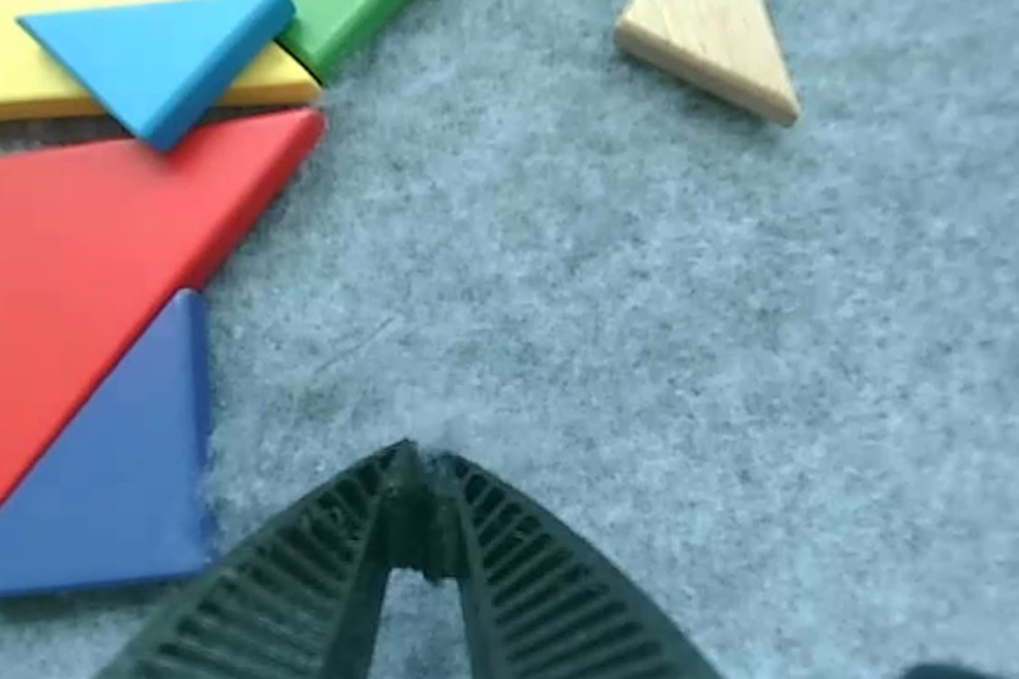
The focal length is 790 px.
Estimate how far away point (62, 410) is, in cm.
13.1
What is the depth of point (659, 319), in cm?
13.6
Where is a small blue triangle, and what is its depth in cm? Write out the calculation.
Pixel: (161, 60)
Edges: (154, 5), (169, 146)
Apparent size = √((169 − 154)² + (146 − 5)²) = 142 px
Actual size ≈ 2.4 cm
Depth = focal length × actual size ÷ apparent size = 790 × 2.4 ÷ 142 = 13.4 cm
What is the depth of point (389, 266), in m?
0.141
